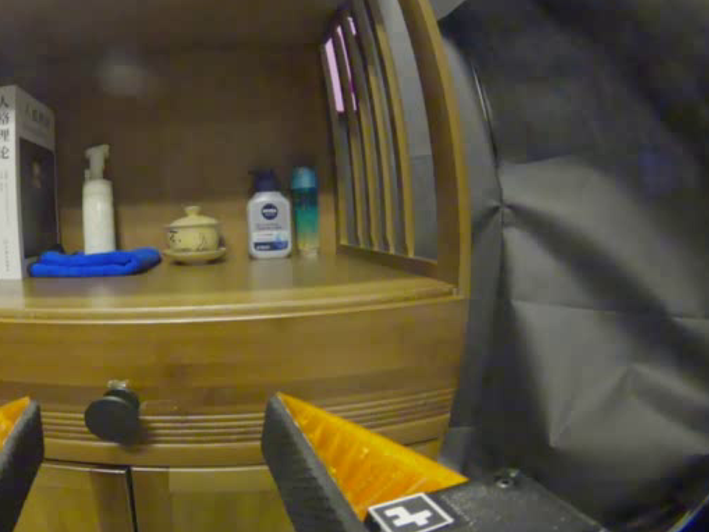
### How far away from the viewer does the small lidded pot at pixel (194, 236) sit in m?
around 0.545 m

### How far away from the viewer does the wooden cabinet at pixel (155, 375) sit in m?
around 0.285 m

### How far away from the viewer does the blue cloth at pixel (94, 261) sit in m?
around 0.446 m

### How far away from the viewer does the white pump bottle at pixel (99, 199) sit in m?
around 0.529 m

